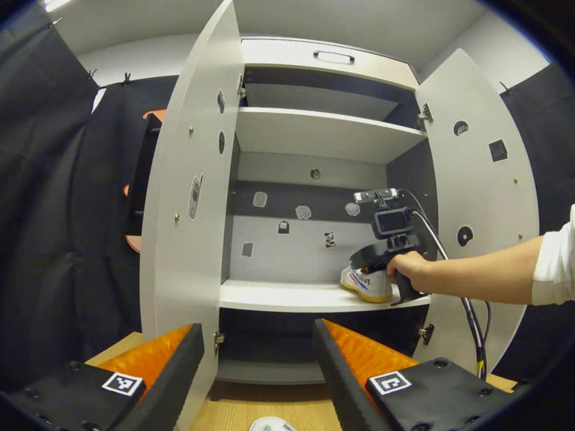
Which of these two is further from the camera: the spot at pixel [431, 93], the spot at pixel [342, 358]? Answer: spot at pixel [431, 93]
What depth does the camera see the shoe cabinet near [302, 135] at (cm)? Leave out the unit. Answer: 60.7
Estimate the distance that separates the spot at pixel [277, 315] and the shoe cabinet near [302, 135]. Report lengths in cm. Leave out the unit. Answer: 61.9
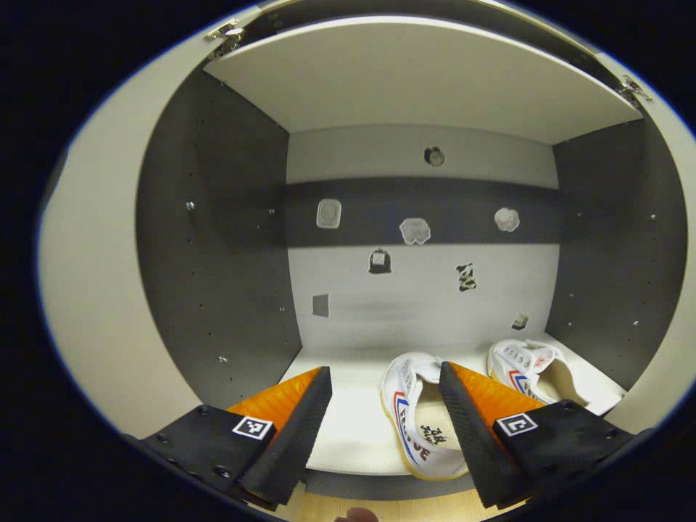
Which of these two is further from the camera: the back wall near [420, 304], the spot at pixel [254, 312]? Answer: back wall near [420, 304]
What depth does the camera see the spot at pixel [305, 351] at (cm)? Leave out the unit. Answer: 38.3
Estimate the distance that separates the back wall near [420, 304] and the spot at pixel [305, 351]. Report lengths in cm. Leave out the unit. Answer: 22.2
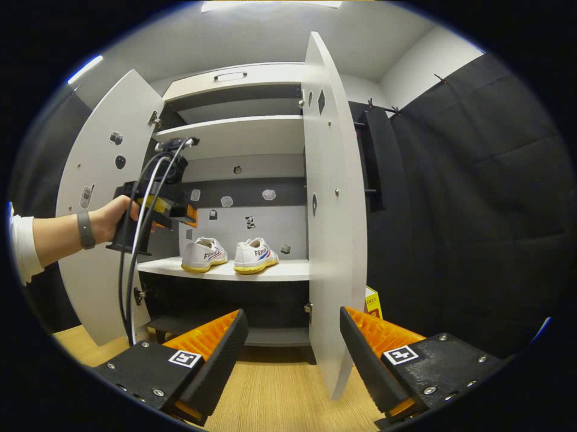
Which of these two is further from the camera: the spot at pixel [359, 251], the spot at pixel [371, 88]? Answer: spot at pixel [371, 88]
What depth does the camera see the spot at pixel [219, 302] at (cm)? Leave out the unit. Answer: 57.3
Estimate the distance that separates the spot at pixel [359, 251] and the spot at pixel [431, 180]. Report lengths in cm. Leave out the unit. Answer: 109.3
